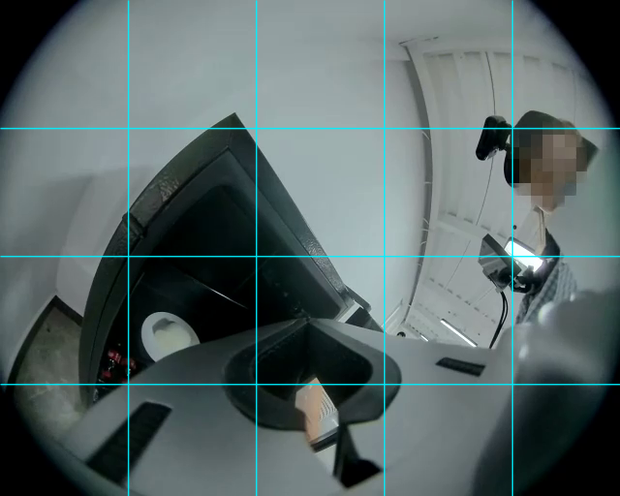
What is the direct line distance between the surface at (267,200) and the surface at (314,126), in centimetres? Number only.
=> 62
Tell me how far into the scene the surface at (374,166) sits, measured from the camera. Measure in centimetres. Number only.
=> 78
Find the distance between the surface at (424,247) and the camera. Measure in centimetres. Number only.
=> 206
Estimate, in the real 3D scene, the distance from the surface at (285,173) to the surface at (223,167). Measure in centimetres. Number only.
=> 51
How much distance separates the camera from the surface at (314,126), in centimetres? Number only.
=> 51
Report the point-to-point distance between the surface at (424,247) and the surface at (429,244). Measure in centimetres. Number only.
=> 10
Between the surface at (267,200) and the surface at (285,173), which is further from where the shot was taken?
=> surface at (285,173)
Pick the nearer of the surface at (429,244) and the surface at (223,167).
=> surface at (223,167)
